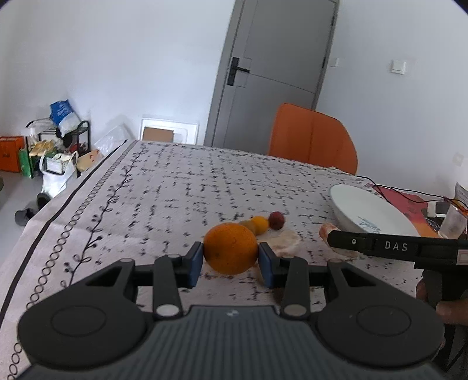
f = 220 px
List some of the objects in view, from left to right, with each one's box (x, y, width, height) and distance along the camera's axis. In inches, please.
1. black metal rack: [38, 120, 53, 33], 55.9 in
2. white plastic bag: [39, 151, 39, 47], 46.0 in
3. blue plastic bag: [50, 100, 31, 37], 47.5 in
4. white plastic bag: [94, 124, 41, 33], 54.7 in
5. gray door: [212, 0, 124, 154], 56.6 in
6. orange chair: [268, 103, 90, 72], 32.3 in
7. brown round fruit: [268, 211, 17, 19], 11.1 in
8. white bowl: [329, 184, 91, 52], 15.1 in
9. white light switch: [330, 58, 10, 9], 54.4 in

